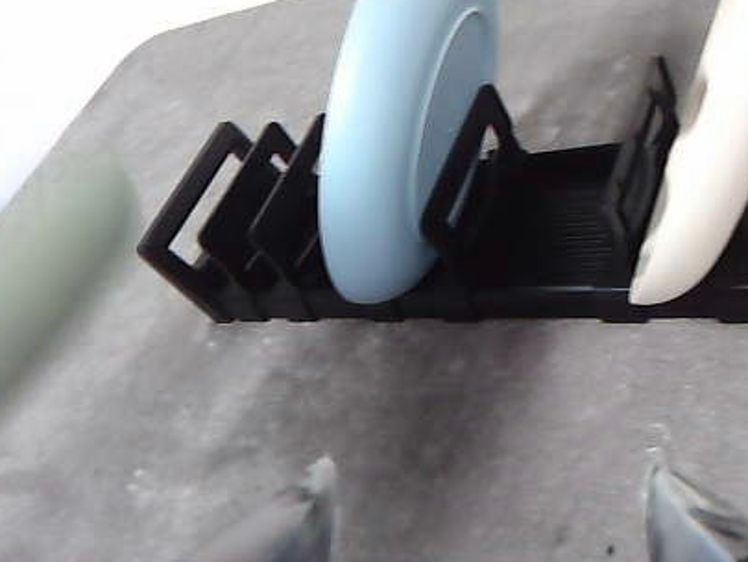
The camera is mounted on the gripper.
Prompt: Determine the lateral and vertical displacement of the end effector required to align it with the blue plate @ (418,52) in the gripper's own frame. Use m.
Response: left: 0.031, up: 0.054

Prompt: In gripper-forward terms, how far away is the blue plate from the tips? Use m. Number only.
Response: 0.256

